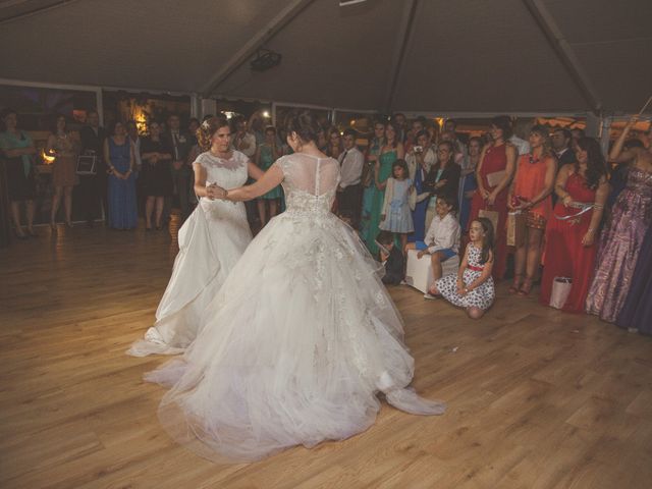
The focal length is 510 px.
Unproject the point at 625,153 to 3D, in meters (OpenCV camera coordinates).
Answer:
(2.64, -0.80, 4.46)

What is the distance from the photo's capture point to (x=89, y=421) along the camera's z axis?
8.37 feet

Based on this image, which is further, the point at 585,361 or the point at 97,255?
the point at 97,255

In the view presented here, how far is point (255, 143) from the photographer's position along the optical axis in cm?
792

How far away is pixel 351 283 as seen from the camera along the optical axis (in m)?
2.83

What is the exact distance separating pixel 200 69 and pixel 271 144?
1.69 m

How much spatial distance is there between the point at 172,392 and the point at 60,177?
19.1 feet

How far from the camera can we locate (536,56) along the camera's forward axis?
8.02 meters

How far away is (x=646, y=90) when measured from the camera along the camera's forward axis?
7.49 m

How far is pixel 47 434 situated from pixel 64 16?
5761mm

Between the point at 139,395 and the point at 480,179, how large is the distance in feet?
13.4

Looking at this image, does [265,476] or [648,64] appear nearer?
[265,476]

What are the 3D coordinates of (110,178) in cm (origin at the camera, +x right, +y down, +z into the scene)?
(-328, -100, 771)

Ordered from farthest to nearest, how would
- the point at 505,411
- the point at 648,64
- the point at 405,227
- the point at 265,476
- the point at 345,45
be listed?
the point at 345,45 → the point at 648,64 → the point at 405,227 → the point at 505,411 → the point at 265,476

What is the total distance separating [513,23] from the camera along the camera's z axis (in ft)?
24.6

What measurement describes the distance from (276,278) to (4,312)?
2.74 m

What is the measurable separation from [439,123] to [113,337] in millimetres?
8884

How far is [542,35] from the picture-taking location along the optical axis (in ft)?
24.6

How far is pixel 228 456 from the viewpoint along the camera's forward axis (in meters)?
2.26

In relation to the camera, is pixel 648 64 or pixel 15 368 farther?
pixel 648 64

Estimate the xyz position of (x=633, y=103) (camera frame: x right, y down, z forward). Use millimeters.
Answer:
(4756, -2185, 7832)

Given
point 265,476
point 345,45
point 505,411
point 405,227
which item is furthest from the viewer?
point 345,45

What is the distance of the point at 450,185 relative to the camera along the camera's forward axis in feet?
18.9
